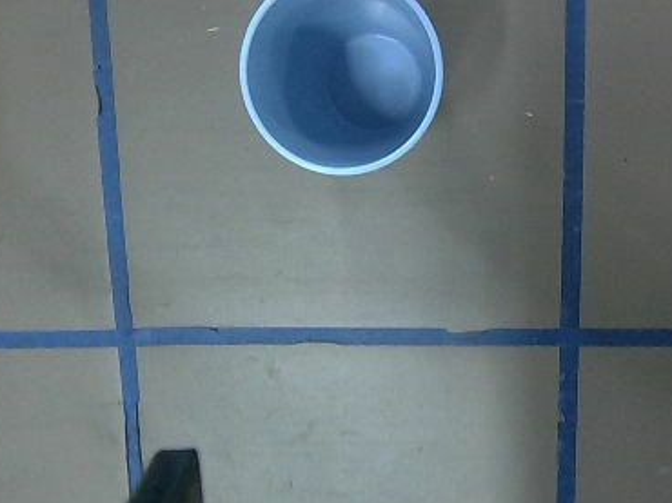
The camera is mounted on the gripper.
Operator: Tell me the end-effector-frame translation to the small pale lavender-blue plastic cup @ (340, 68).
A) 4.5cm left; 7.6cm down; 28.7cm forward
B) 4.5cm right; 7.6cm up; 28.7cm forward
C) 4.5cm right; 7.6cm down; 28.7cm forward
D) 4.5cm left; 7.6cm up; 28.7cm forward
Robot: D) 4.5cm left; 7.6cm up; 28.7cm forward
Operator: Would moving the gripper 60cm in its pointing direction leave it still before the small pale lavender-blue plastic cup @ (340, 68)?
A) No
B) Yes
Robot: A) No
